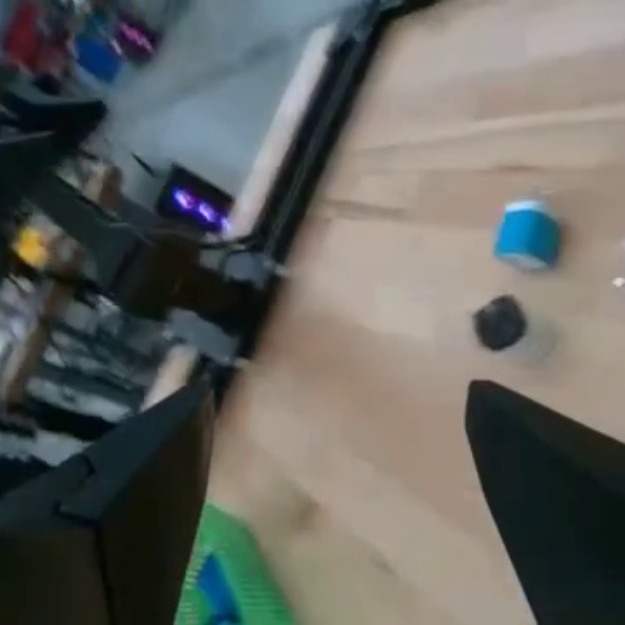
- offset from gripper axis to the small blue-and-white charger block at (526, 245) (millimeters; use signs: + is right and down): [+130, +28]
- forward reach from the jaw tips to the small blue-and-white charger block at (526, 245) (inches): 9
